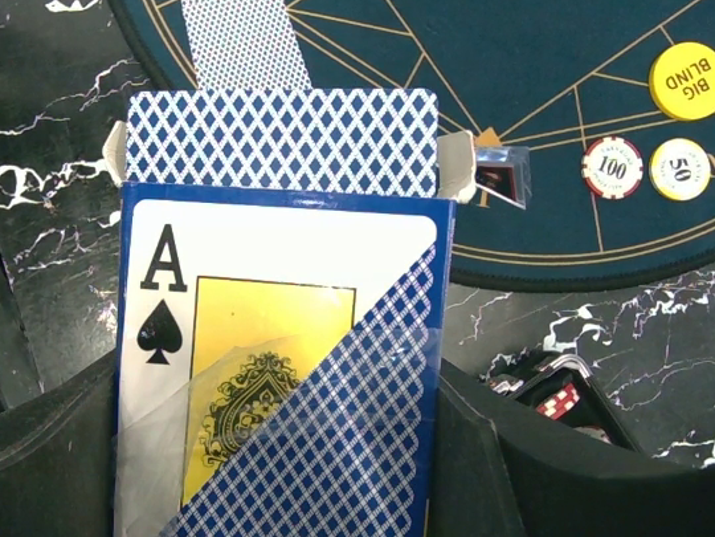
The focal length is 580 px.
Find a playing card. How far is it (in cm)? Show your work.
Position in the image: (334, 139)
Endpoints: (127, 143), (436, 143)
Apparent span = 436 - 127 = 309 px
True span: about 6.1 cm
Depth = focal length * true span / apparent span = 580 * 6.1 / 309 = 11.4 cm
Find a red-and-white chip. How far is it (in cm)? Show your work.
Position in the image: (611, 159)
Endpoints: (612, 137), (612, 198)
Apparent span = 198 - 137 = 61 px
True span: about 4.0 cm
Depth = focal length * true span / apparent span = 580 * 4.0 / 61 = 38.0 cm
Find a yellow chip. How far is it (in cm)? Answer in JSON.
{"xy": [689, 78], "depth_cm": 36.9}
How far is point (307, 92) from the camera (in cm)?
11.4
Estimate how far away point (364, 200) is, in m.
0.109
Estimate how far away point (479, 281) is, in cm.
36.2
